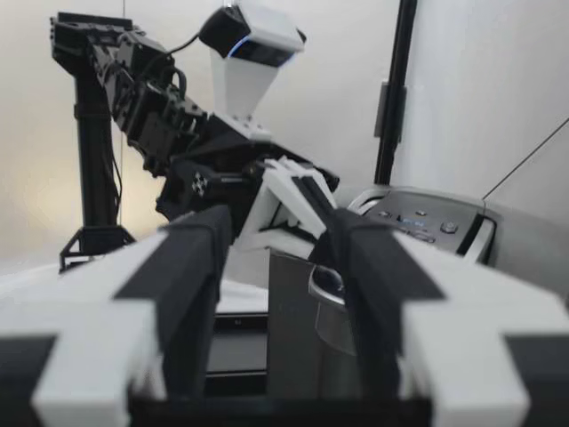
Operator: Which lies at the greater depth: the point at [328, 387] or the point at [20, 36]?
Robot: the point at [20, 36]
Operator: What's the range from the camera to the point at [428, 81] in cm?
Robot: 88.8 cm
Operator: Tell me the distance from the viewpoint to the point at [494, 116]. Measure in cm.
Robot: 79.7 cm
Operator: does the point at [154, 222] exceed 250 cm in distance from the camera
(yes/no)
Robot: no
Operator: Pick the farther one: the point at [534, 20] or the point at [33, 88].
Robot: the point at [33, 88]
